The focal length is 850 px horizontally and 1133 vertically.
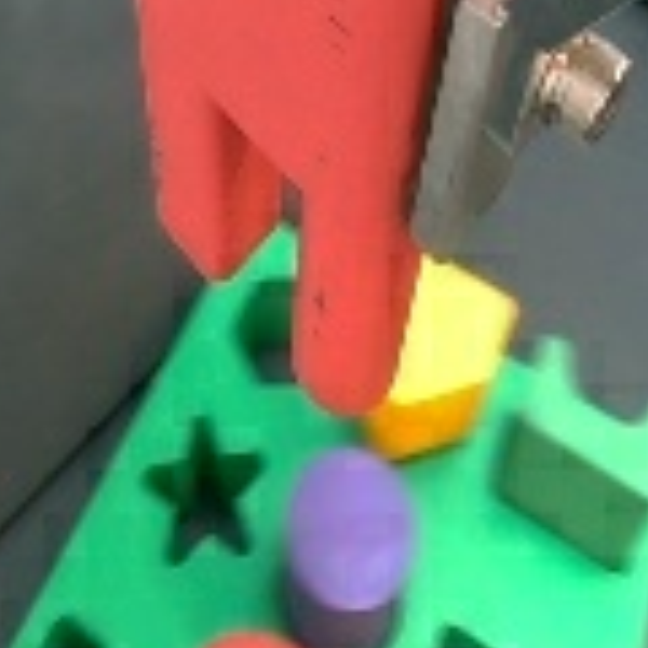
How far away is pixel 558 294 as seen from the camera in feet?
1.666

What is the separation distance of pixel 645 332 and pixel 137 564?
303mm

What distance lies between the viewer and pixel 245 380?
413 mm

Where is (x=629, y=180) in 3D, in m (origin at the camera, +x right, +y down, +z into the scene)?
(0.191, -0.069, 0.548)

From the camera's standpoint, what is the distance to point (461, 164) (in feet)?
0.415

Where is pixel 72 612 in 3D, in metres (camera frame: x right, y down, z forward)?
(-0.107, 0.092, 0.360)

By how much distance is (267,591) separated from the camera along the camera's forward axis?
14.63 inches

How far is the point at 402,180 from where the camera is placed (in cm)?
14.2

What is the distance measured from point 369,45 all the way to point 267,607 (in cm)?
27.7

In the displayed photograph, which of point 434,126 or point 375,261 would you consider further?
point 375,261

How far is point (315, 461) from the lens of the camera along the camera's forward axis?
34.2 cm

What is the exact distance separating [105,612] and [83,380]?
4.27 inches

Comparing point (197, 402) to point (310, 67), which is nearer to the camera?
point (310, 67)

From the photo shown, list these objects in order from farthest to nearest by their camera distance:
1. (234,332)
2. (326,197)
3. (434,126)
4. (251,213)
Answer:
(234,332) > (251,213) > (326,197) > (434,126)

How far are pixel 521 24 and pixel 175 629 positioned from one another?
11.64 inches

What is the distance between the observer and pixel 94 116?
1.407 feet

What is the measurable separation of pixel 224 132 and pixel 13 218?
0.273 m

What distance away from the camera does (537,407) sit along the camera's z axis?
0.359 m

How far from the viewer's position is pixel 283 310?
45.4cm

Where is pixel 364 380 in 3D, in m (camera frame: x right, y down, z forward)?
(0.008, 0.009, 0.185)

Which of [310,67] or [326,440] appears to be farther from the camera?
[326,440]

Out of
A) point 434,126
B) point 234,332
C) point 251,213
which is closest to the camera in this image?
point 434,126

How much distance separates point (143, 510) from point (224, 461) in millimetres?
41
